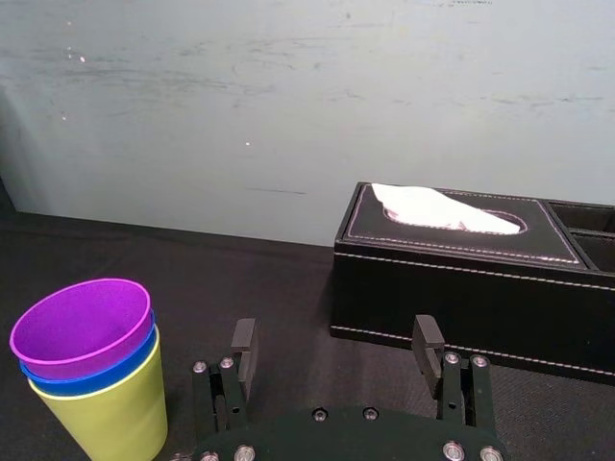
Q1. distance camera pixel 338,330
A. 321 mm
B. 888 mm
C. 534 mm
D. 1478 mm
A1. A.

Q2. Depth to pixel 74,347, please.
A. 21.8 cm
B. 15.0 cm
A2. A.

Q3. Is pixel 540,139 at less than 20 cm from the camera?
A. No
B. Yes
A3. A.

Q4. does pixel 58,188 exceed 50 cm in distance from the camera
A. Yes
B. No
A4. A.

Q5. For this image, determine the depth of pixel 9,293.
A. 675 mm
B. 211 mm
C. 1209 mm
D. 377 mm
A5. D.

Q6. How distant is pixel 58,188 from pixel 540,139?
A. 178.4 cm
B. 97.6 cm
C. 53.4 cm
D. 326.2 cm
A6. B.

